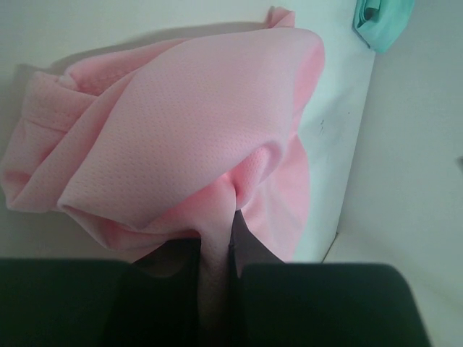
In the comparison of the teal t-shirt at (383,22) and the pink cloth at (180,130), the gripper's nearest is the pink cloth.
